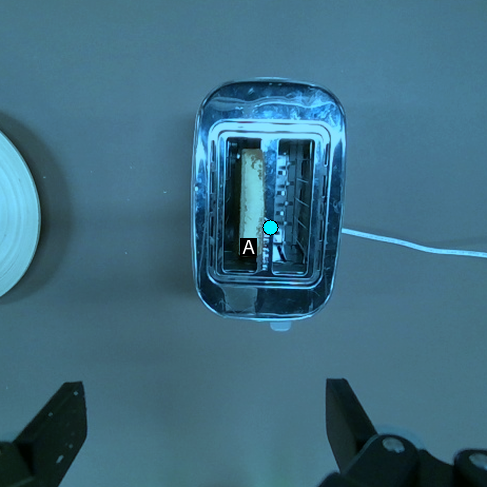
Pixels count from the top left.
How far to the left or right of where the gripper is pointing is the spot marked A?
5.2 cm right
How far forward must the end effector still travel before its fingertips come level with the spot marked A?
around 26.5 cm
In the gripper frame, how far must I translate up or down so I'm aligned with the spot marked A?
4.1 cm up
